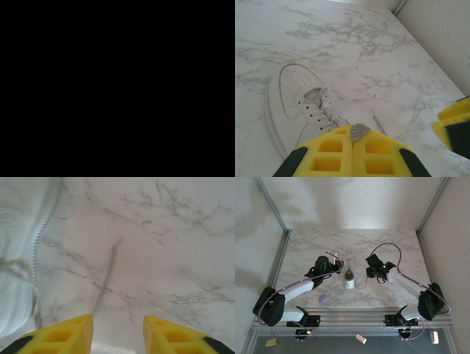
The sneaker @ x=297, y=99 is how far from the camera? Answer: 20 centimeters
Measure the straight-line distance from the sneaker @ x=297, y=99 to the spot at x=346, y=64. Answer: 20 centimeters
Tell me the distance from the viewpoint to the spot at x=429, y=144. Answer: 34 centimeters
